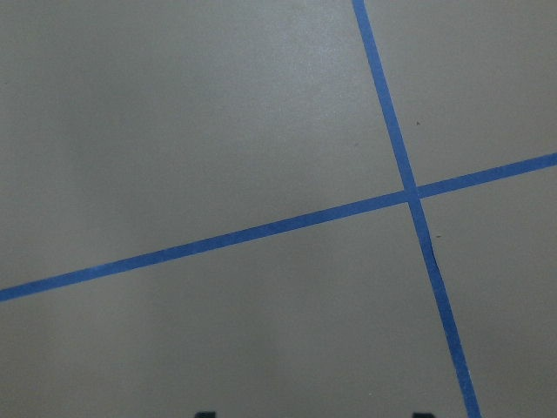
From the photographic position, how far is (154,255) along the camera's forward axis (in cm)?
33.6

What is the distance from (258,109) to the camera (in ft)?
1.138

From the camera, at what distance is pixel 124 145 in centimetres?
34.9

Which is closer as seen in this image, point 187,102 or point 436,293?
point 436,293

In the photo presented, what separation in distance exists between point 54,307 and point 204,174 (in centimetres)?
16.7

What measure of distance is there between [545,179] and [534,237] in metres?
0.048

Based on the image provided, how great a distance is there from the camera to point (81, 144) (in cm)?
35.1

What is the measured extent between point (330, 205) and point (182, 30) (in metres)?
0.205

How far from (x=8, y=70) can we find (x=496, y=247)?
0.452 meters

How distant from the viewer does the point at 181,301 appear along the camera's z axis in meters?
0.330

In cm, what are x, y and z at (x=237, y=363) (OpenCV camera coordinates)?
(-3.3, 12.5, 32.2)

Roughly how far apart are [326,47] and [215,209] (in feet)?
0.561

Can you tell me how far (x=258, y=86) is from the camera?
0.349 meters

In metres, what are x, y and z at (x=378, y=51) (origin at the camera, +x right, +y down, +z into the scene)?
(0.086, -0.135, 0.348)

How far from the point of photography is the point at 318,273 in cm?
32.7

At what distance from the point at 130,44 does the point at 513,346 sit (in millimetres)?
410

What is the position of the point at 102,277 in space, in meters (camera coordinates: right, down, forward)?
(-0.148, 0.058, 0.336)

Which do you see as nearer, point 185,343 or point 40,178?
point 185,343

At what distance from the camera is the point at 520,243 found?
322 millimetres

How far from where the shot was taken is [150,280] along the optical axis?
1.095 ft

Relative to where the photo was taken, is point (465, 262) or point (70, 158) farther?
point (70, 158)
